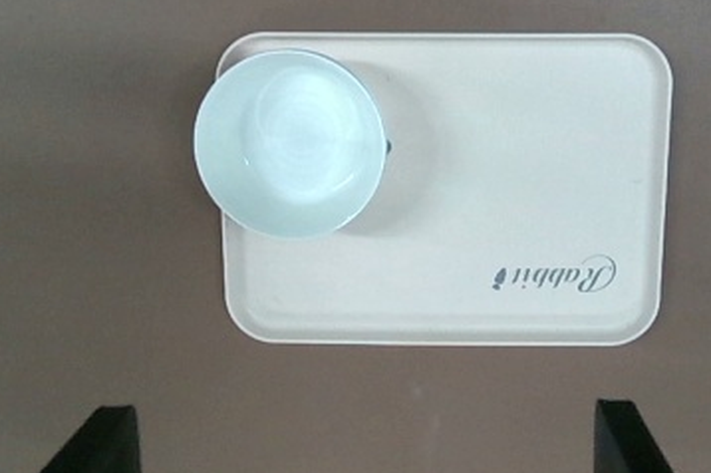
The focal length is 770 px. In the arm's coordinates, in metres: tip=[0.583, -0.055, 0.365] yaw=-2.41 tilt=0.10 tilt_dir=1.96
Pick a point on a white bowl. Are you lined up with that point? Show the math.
White bowl: at (286, 136)
Spot straight below the gripper: (422, 119)
Error right in the image ≈ -0.090 m
Error up in the image ≈ -0.007 m
Image right, in the arm's axes = (cos(yaw), sin(yaw)) = (cos(-2.41), sin(-2.41)) = (-0.744, -0.668)
Image up, in the arm's axes = (-sin(yaw), cos(yaw)) = (0.668, -0.744)
Move = error right × image right + error up × image up = -0.090 × (-0.744, -0.668) + (-0.007) × (0.668, -0.744) = (0.062, 0.065) m
Target = tip + move = (0.583, -0.055) + (0.062, 0.065) = (0.645, 0.010) m
Length of the move = √(0.062² + 0.065²) = 0.090 m
Lined up (within 0.02 m)? 0.090 ≥ 0.02, so no
